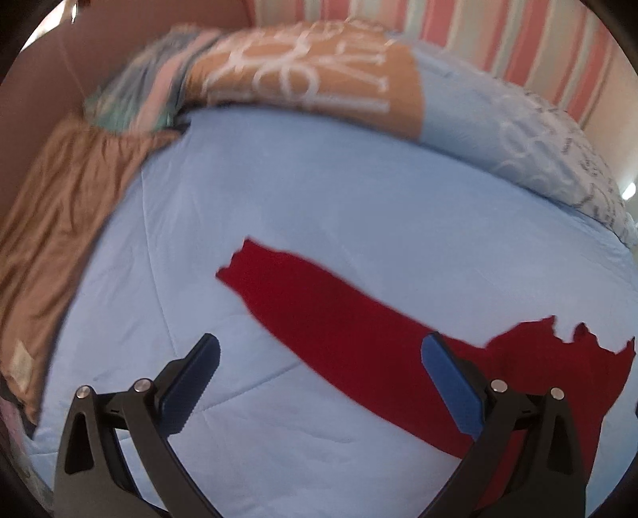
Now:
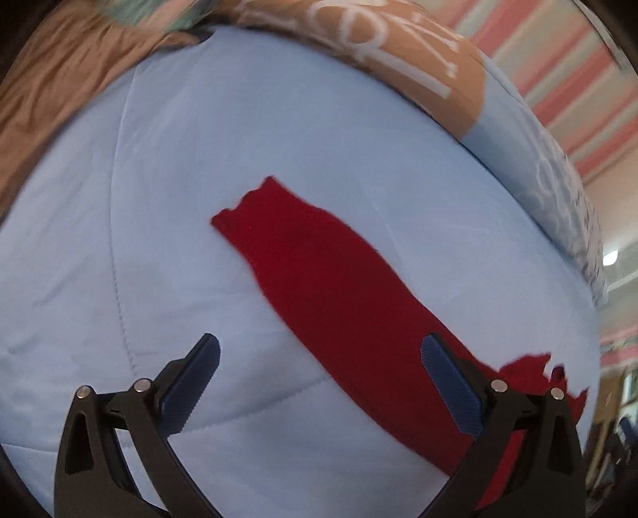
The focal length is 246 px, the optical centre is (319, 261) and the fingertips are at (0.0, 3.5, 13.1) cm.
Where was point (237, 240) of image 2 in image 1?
[234, 285]
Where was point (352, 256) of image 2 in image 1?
[310, 279]
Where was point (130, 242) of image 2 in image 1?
[171, 298]
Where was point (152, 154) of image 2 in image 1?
[172, 237]
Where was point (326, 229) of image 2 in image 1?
[291, 266]
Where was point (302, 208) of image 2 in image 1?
[270, 255]
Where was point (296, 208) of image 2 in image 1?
[266, 257]
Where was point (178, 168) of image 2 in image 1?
[191, 245]
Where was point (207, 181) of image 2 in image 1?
[210, 251]
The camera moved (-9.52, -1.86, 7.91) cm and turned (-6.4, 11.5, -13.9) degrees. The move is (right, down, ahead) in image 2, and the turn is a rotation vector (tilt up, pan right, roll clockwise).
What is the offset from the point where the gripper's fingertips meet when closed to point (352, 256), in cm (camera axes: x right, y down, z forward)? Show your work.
In image 1: (310, 279)
Lens distortion: small
Corrected for the turn = (310, 279) rotated by (6.4, -11.5, 13.9) degrees = (259, 243)
Shift in x = 259 − 352 = -93 px
Pixels from centre = 259 − 319 = -60 px
Depth = (focal length × move right − pixels from centre × move ahead) / shift = (246 × (-9.52) − (-60) × 7.91) / (-93) = (-2341.92 − (-474.6)) / (-93) = -1867.32 / (-93) = 20.1 cm
Right of the camera = (x − centre x) × depth / focal length = (352 − 319) × 20.1 / 246 = 2.7 cm
Down from the camera = (y − centre y) × depth / focal length = (256 − 261) × 20.1 / 246 = -0.4 cm
Offset = (right, down, depth) − fingertips = (2.7, -0.4, 20.1) − (0.0, 3.5, 13.1) = (2.7, -3.9, 7.0) cm
Would the fingertips close on that exact spot? no
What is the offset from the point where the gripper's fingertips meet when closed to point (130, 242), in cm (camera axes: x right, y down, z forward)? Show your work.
In image 1: (171, 298)
Lens distortion: noticeable, but triangulation still works here
Corrected for the turn = (171, 298) rotated by (6.4, -11.5, 13.9) degrees = (92, 225)
Shift in x = 92 − 130 = -38 px
Pixels from centre = 92 − 319 = -227 px
Depth = (focal length × move right − pixels from centre × move ahead) / shift = (246 × (-9.52) − (-227) × 7.91) / (-38) = (-2341.92 − (-1795.57)) / (-38) = -546.35 / (-38) = 14.4 cm
Right of the camera ≈ -14.3 cm
Down from the camera ≈ -1.5 cm
Offset = (right, down, depth) − fingertips = (-14.3, -1.5, 14.4) − (0.0, 3.5, 13.1) = (-14.3, -5.0, 1.3) cm
Would the fingertips close on that exact spot? no
